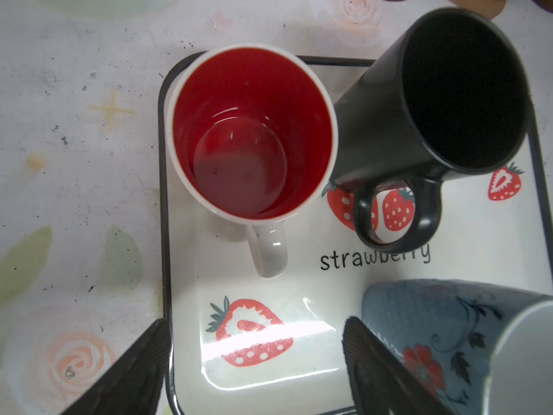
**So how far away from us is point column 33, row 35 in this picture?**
160 mm from the camera.

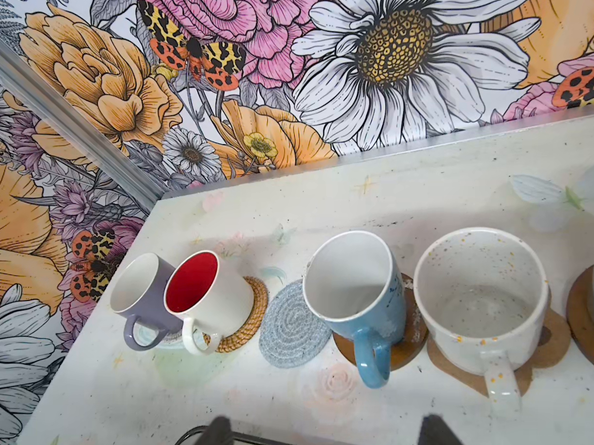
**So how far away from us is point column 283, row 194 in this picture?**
584 mm from the camera.

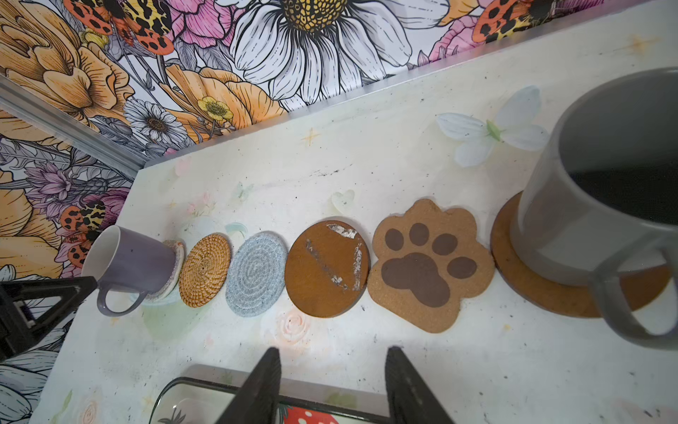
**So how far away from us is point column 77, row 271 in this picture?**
551 mm from the camera.

